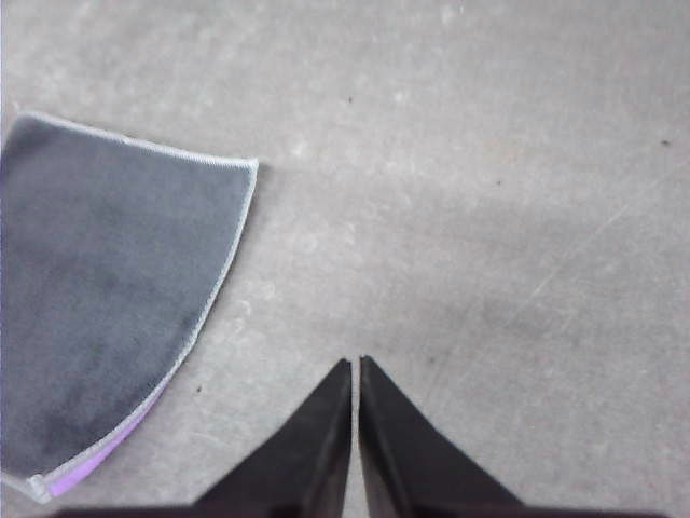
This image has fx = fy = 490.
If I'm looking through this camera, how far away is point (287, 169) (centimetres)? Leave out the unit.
36.6
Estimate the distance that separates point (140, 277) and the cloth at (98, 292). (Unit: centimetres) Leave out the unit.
3.1
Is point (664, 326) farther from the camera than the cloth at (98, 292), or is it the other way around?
cloth at (98, 292)
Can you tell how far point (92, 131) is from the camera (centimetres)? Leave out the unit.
40.2
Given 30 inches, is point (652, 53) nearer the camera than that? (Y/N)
Y
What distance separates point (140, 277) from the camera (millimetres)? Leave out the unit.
344
